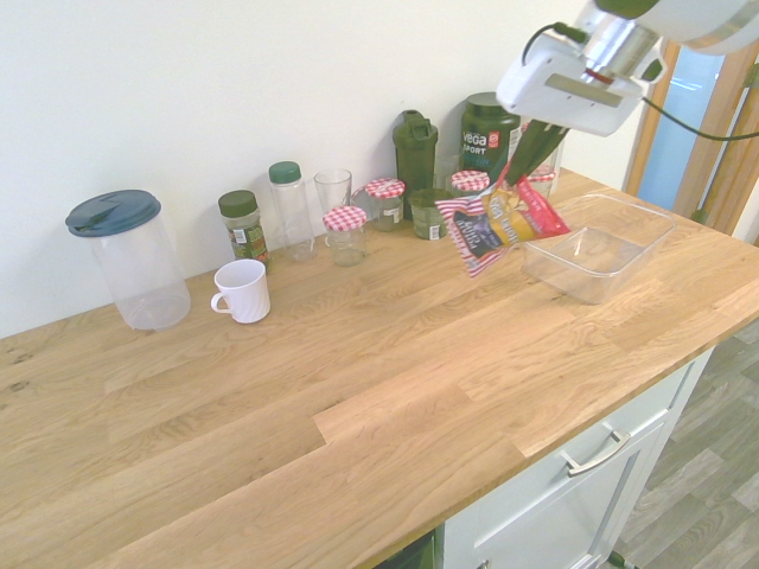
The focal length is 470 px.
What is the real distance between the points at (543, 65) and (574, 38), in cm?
4.6
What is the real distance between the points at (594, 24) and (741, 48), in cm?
13.6
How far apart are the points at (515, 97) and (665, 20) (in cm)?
15.4
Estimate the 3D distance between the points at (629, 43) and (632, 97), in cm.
11.0
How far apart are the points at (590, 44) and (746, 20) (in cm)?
14.0
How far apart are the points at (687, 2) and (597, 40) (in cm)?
12.6
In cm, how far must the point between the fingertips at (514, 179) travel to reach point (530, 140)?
6.4
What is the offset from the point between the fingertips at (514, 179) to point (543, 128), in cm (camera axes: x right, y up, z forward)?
1.6, 4.7, -7.1
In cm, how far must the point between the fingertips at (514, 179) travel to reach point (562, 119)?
10.4
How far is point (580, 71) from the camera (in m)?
0.520
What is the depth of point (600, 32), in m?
0.488
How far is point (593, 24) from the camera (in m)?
0.491
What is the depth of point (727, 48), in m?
0.420
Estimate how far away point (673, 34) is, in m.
0.412
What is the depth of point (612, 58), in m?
0.496
